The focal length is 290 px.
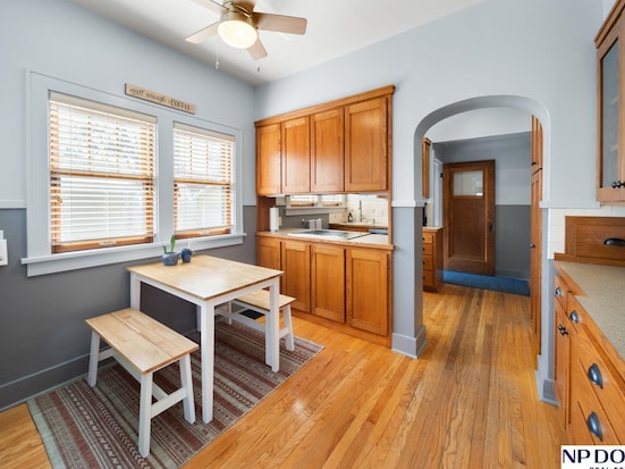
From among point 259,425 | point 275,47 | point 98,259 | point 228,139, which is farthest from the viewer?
point 228,139

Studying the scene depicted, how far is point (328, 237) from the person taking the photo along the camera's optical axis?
10.2 ft

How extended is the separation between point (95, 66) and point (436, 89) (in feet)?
9.13

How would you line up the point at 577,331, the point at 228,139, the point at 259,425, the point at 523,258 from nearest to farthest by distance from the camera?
the point at 577,331, the point at 259,425, the point at 228,139, the point at 523,258

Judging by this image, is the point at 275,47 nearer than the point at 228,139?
Yes

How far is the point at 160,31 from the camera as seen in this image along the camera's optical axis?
8.19 feet

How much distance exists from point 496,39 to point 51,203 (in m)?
3.55

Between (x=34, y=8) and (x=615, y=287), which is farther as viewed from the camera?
(x=34, y=8)

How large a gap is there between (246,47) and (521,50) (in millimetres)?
1955

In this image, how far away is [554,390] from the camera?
192 cm

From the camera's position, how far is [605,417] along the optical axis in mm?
923

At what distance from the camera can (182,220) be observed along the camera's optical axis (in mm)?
2988

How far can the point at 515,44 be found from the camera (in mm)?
2098

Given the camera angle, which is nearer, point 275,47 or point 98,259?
point 98,259

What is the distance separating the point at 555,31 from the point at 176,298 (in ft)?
12.2

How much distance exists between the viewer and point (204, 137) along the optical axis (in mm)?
3116

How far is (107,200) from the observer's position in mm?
2404

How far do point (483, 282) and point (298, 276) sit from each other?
3361mm

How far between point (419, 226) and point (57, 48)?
10.5 feet

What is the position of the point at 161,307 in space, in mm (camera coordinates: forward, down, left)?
(2748, 696, 1456)

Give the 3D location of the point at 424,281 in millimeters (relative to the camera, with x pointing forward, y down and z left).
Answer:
(4346, 697, -1689)

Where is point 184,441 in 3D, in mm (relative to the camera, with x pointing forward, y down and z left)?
(1667, 1198, 747)

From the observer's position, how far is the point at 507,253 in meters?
5.10
